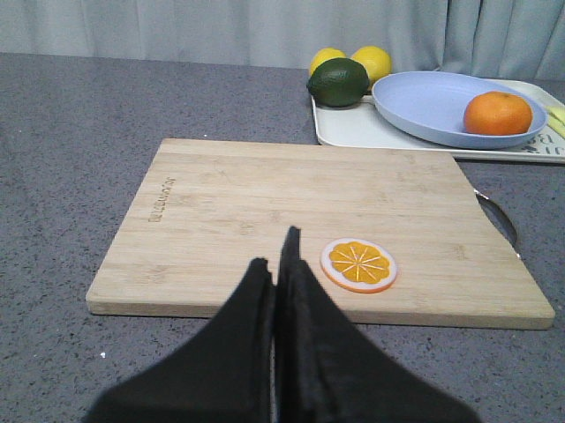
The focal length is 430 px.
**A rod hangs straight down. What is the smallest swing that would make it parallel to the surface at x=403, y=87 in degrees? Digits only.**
33

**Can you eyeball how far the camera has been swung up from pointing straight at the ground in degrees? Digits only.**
53

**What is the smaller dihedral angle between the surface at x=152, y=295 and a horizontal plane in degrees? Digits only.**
3

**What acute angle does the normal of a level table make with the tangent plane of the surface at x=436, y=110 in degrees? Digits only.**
90

